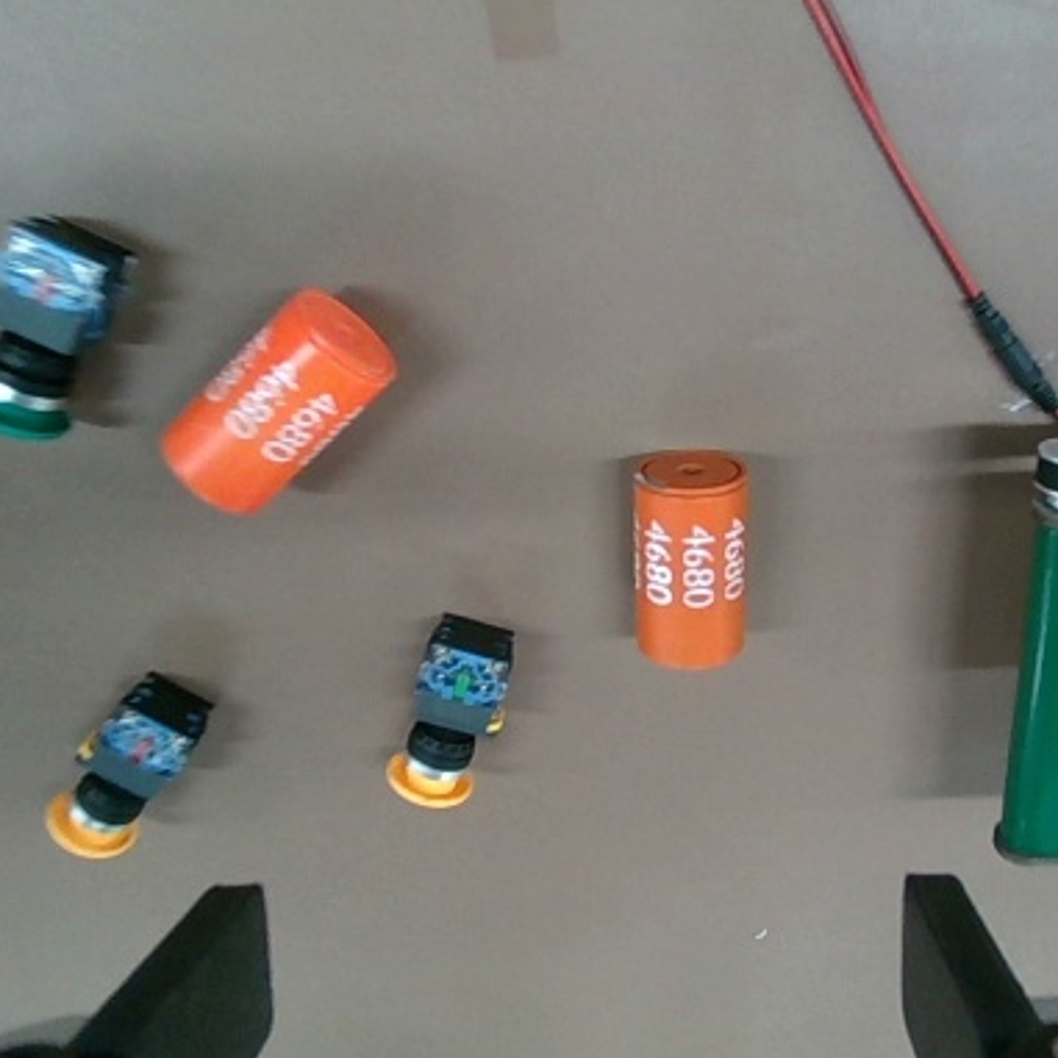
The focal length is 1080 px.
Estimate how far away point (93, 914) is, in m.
0.528
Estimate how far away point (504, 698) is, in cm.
49.0
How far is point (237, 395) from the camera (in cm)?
39.2
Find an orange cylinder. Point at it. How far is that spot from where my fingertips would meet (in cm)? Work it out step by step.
Where the fingertips would meet: at (594, 902), depth ≈ 16.4 cm
Orange cylinder: at (315, 365), depth ≈ 38.5 cm
Ahead = object depth − fingertip depth = 38.5 − 16.4 = 22.1 cm
Right of the fingertips ≈ -11.4 cm
Down from the fingertips ≈ -10.9 cm
Distance = √(ahead² + right² + down²) = √(22.1² + (-11.4)² + (-10.9)²) = 27.2 cm
